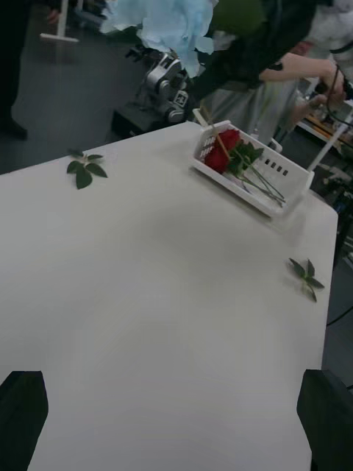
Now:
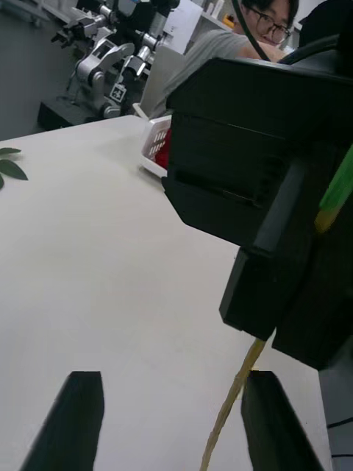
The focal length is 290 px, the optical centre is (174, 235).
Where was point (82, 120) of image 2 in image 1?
[149, 124]
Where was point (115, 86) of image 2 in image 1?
[179, 93]
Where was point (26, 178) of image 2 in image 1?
[106, 176]
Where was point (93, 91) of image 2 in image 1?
[159, 98]
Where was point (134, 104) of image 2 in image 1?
[193, 110]
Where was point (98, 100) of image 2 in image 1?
[163, 105]
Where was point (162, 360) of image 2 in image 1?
[192, 302]
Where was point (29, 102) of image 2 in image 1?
[105, 110]
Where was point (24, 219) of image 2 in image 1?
[105, 204]
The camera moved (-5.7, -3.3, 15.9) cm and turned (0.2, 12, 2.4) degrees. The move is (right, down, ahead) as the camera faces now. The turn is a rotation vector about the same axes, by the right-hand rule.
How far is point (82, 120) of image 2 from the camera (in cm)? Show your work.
Same point in image 1: (149, 124)
Lens distortion: small
With the camera's turn undone = (149, 124) rotated by (-0.2, -12, -2.4) degrees = (81, 123)
Shift in y = 123 - 120 = 3 px, too small to triangulate
Estimated depth ≈ 239.6 cm
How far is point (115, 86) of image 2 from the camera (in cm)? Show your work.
Same point in image 1: (179, 93)
Lens distortion: small
With the camera's turn undone = (179, 93) rotated by (-0.2, -12, -2.4) degrees = (112, 93)
Shift in y = 93 - 86 = 7 px, too small to triangulate
Estimated depth ≈ 213.7 cm
